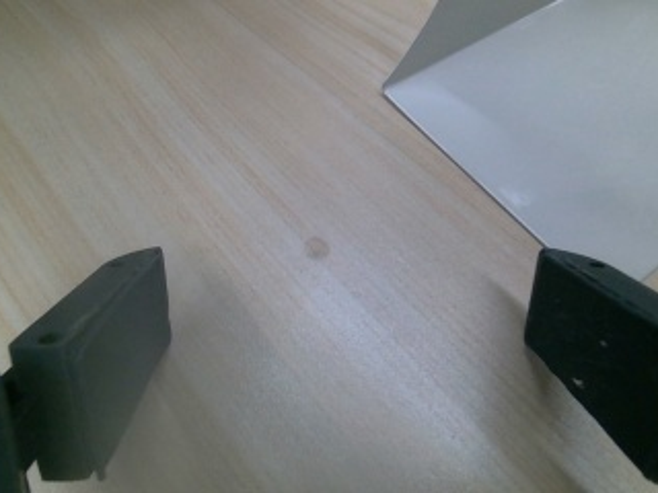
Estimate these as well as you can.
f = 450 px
Could you tell me how far apart pixel [107, 101] and pixel [278, 391] really are? No need to be exact.
around 4 in
I'm wondering how far pixel [245, 342] is from pixel [508, 130]. No need to be exact.
around 4 in
distance pixel [309, 140] and pixel [449, 422]
No need to be exact.
around 3 in
Please identify which of pixel [309, 140] and pixel [449, 422] is nearest the camera.
pixel [449, 422]
In this picture, how far from the camera is pixel [278, 391]? No need to be exact.
around 4 in
Is it pixel [508, 130] or pixel [615, 403] that's farther from the camera?
pixel [508, 130]
Tell me which of pixel [245, 342] and pixel [107, 101] sits nearer to the lens.
pixel [245, 342]
